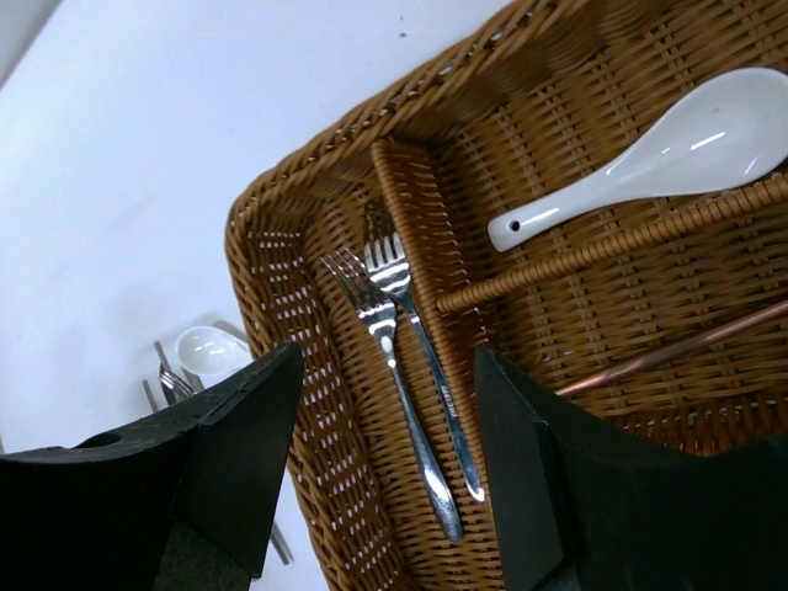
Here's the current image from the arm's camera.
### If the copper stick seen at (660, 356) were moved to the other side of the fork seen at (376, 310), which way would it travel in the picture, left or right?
Left.

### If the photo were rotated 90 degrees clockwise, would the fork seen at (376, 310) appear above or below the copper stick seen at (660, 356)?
Above.

